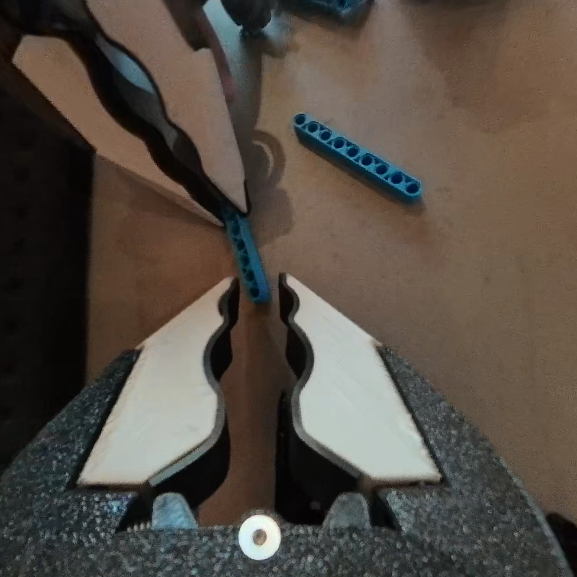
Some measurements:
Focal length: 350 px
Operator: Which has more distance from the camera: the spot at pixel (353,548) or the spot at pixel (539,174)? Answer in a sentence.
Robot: From the camera's viewpoint, the farther of the spot at pixel (539,174) and the spot at pixel (353,548) is the spot at pixel (539,174).
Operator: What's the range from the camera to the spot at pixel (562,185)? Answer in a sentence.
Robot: Seen from the camera, the spot at pixel (562,185) lies at a depth of 15.1 cm.
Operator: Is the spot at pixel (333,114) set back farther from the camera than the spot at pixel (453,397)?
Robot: Yes
